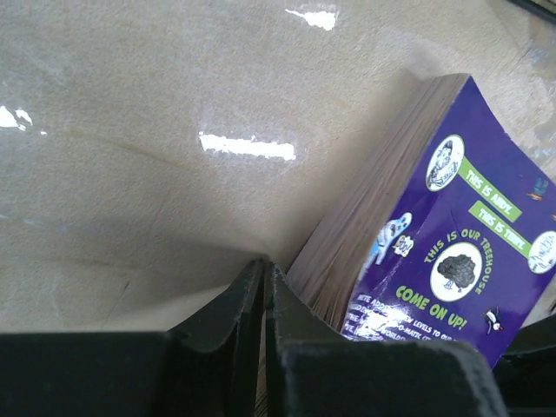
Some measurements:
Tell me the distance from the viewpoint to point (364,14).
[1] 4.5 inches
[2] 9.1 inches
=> [1] 4.5 inches
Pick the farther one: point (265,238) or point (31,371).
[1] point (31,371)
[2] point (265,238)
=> [2] point (265,238)
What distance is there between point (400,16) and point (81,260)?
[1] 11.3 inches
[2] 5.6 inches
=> [2] 5.6 inches
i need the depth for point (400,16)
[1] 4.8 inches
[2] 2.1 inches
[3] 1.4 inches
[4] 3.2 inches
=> [1] 4.8 inches
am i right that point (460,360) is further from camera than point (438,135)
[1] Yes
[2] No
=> [2] No
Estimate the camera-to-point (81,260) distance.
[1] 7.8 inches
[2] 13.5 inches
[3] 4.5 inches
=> [3] 4.5 inches
